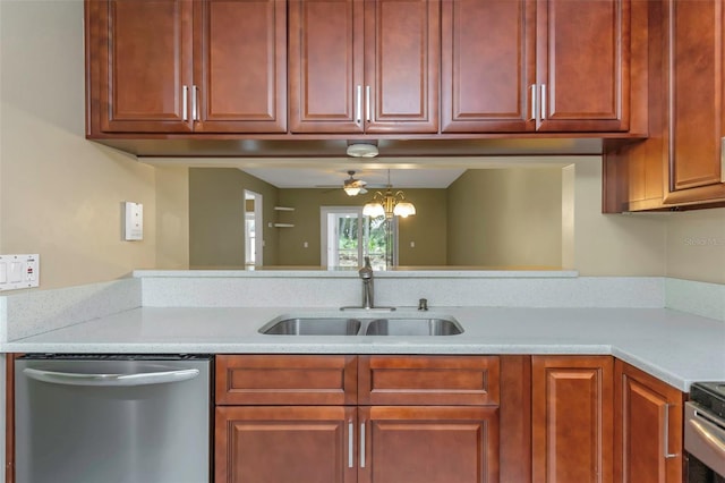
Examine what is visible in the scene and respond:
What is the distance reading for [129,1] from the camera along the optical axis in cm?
150

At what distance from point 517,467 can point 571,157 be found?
1.35 m

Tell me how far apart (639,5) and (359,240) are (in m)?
7.50

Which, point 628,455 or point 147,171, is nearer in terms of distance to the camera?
point 628,455

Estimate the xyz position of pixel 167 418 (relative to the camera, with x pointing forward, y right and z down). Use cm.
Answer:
(123, -61, 55)

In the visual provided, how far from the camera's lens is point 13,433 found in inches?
48.9

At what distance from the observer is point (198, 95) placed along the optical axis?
4.95ft

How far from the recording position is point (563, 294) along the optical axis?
1857 millimetres

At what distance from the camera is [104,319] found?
1614 mm

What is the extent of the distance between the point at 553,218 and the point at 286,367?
2.19m

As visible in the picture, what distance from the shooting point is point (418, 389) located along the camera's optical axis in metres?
1.27

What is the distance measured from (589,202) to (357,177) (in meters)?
4.91

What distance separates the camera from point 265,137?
5.02 ft

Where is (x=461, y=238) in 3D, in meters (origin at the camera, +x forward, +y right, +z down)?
(6.64, 1.67, -0.05)

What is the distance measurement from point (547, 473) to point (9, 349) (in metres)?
1.75

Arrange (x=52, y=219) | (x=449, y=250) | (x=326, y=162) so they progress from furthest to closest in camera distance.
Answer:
(x=449, y=250), (x=326, y=162), (x=52, y=219)

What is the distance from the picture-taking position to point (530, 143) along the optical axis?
162 cm

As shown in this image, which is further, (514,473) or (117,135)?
(117,135)

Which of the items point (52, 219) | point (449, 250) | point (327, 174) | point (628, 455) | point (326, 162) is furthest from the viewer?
point (449, 250)

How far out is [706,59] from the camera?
124cm

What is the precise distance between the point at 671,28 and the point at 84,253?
7.63 ft

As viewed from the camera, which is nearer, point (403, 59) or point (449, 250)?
point (403, 59)

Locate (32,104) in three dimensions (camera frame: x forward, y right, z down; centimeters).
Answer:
(134, -112, -46)
